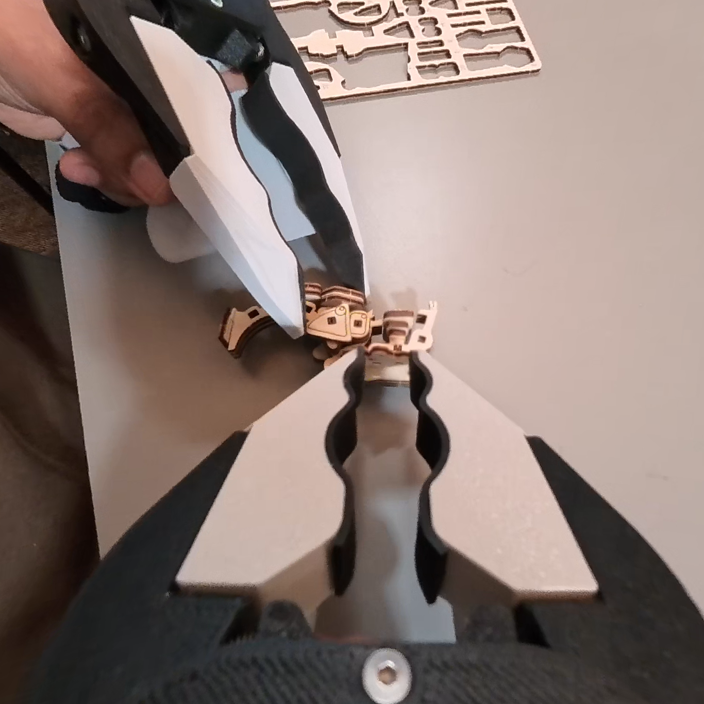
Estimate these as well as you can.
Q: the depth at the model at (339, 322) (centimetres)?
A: Approximately 16.5 cm
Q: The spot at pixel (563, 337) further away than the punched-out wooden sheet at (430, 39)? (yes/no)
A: No
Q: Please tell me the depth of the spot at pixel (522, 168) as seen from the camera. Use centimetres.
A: Approximately 22.8 cm
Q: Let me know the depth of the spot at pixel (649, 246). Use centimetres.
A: Approximately 20.1 cm
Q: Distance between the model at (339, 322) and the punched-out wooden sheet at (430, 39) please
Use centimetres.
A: Approximately 21.4 cm
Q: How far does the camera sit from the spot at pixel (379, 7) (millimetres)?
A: Approximately 286 mm
